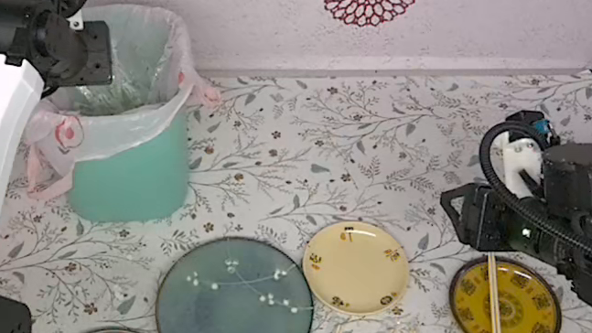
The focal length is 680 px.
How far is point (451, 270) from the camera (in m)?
0.987
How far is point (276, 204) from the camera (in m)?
1.066
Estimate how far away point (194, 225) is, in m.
1.042
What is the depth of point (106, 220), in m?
1.047
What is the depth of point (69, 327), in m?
0.937
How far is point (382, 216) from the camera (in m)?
1.049
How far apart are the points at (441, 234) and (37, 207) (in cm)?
62.5
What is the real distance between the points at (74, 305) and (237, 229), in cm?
25.9
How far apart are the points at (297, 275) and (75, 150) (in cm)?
35.2
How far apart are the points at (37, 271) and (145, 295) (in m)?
0.165
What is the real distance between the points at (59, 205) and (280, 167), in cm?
35.5
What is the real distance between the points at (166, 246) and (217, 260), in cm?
8.3
